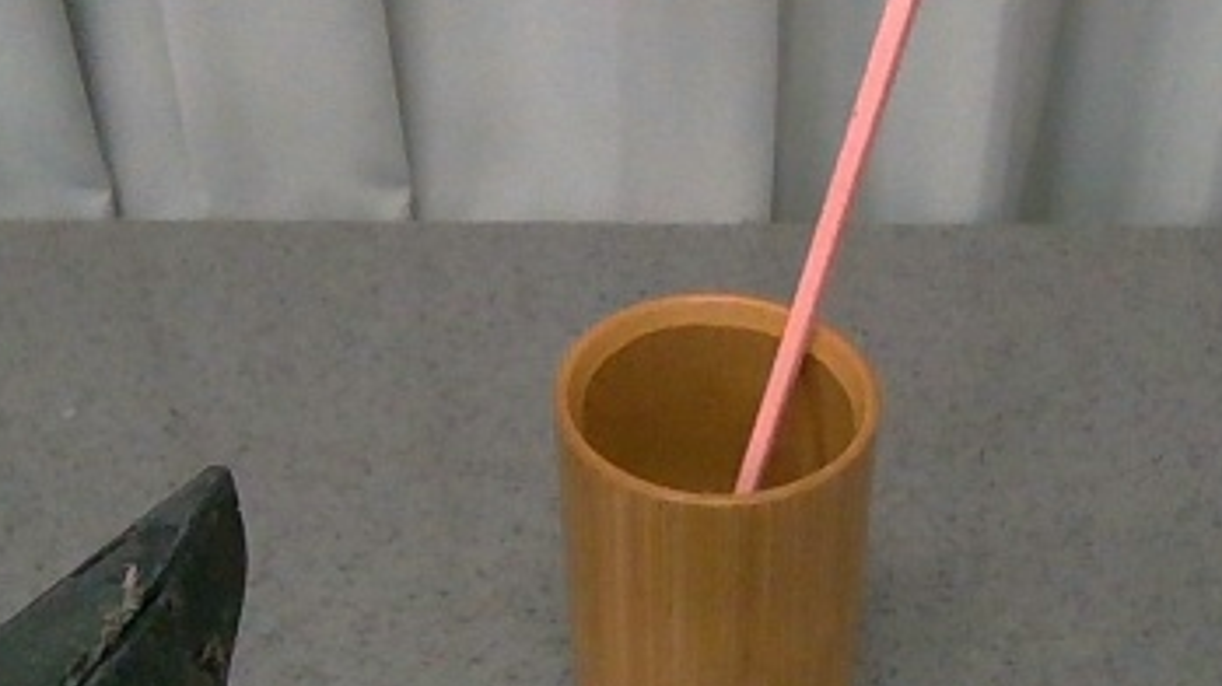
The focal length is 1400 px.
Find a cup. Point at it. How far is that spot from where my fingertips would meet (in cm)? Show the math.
Where the fingertips would meet: at (782, 505), depth ~ 10.0 cm
Cup: at (716, 596), depth ~ 33.6 cm
Ahead = object depth - fingertip depth = 33.6 - 10.0 = 23.6 cm
Right of the fingertips ~ 0.2 cm
Down from the fingertips ~ 7.5 cm
Distance = sqrt(ahead**2 + right**2 + down**2) = sqrt(23.6**2 + 0.2**2 + 7.5**2) = 24.8 cm
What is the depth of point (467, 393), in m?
0.554
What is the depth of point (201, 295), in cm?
61.1
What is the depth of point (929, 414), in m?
0.542
